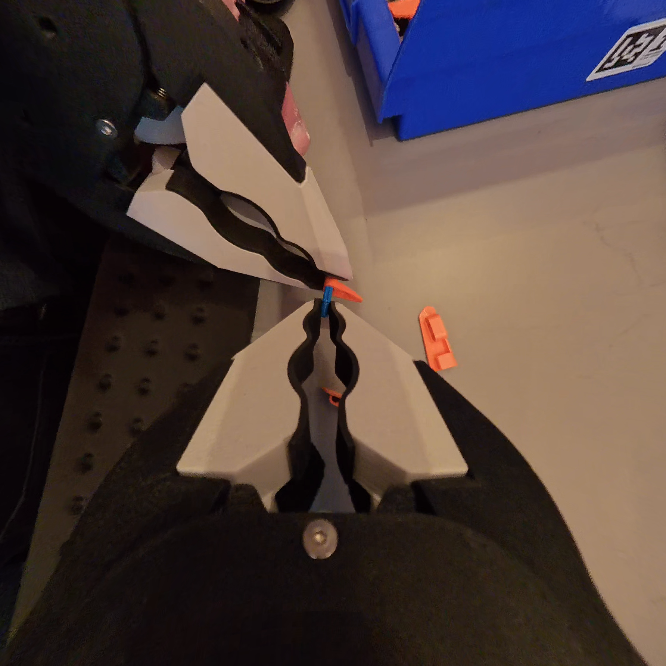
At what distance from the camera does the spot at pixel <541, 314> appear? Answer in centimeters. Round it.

It's 18 centimeters away.

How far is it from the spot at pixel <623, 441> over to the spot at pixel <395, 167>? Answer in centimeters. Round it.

The distance is about 21 centimeters.

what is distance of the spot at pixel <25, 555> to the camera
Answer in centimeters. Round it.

22 centimeters or so.

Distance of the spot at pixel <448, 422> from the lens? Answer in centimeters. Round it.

Estimated at 8 centimeters.

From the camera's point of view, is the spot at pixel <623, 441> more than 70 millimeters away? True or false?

true

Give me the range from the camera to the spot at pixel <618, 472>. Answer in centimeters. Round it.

It's about 17 centimeters away.

